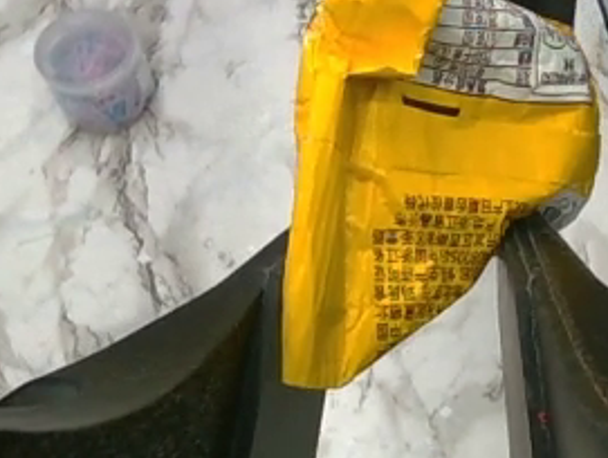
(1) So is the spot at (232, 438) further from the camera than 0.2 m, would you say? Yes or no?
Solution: no
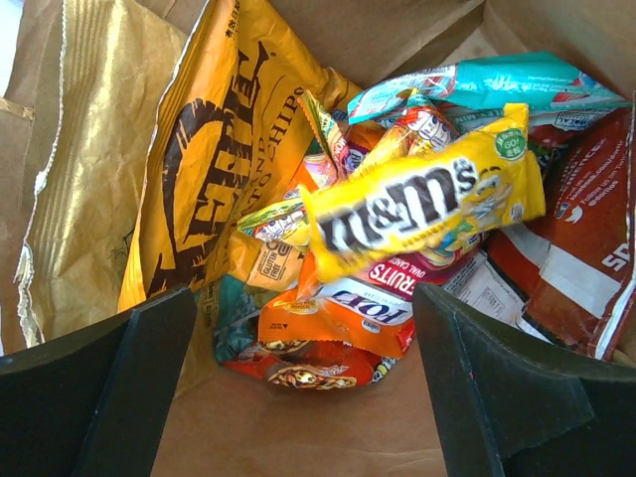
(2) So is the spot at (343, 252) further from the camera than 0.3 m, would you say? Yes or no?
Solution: no
